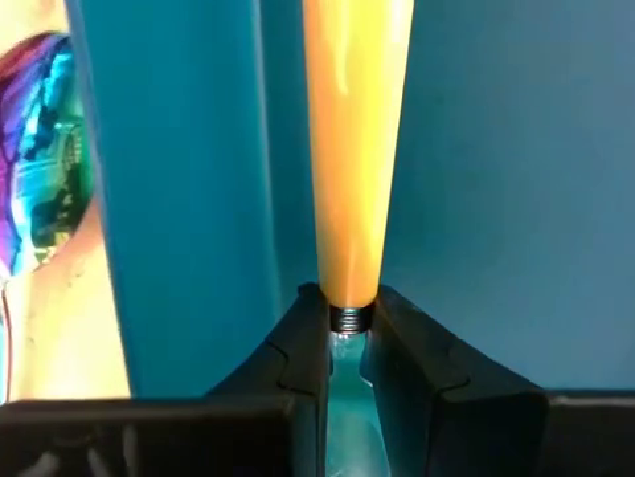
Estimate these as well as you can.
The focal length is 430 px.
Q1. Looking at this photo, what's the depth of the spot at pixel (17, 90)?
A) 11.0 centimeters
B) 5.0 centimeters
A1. A

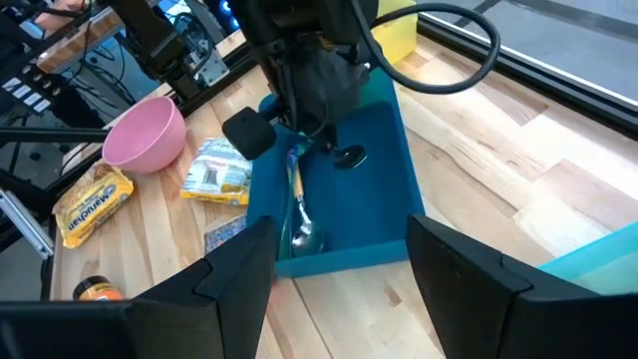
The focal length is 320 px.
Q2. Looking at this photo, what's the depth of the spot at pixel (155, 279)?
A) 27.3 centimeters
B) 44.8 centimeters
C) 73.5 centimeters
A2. B

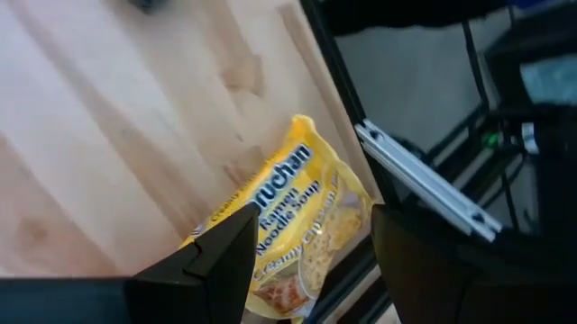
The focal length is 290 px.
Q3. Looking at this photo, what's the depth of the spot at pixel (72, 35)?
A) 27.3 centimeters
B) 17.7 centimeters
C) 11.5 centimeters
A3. B

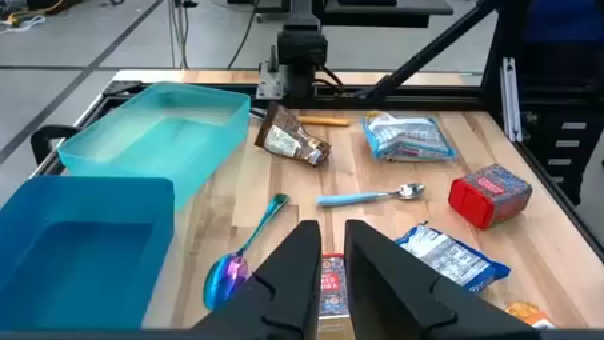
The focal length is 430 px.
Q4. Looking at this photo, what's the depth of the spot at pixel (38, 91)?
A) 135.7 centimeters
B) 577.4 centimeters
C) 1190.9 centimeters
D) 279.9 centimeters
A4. D

